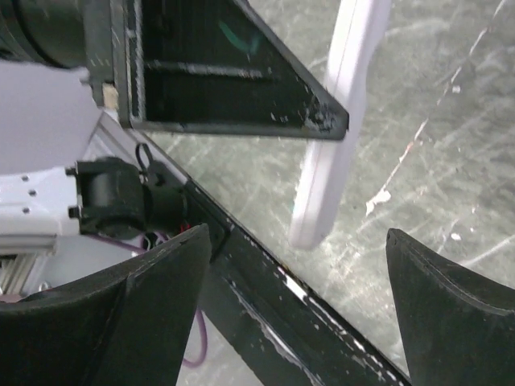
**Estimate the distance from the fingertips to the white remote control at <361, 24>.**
3.5 inches

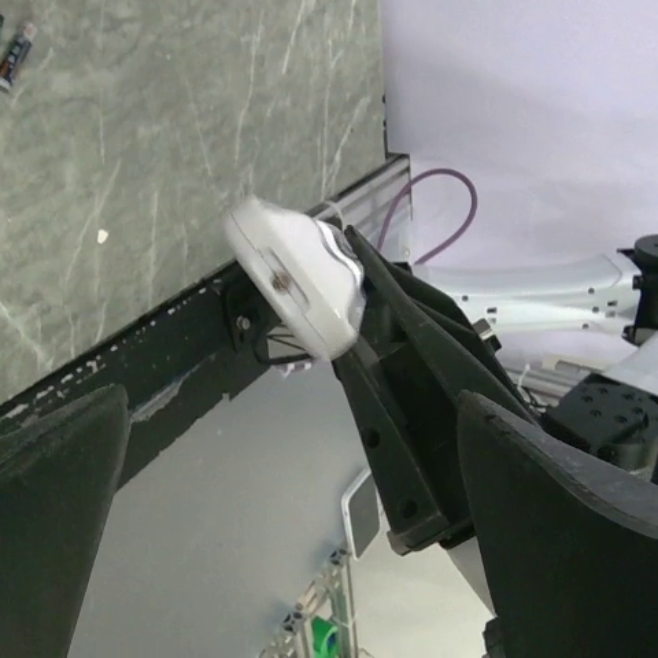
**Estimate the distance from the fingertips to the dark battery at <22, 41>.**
12.2 inches

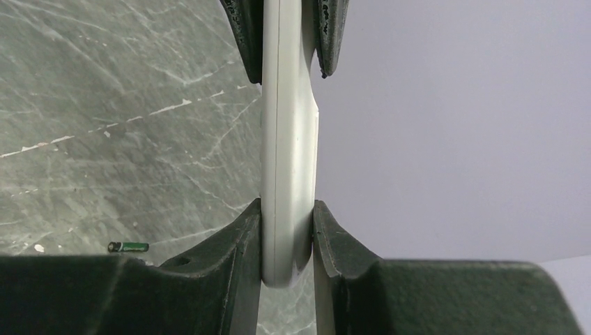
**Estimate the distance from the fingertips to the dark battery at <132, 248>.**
10.4 inches

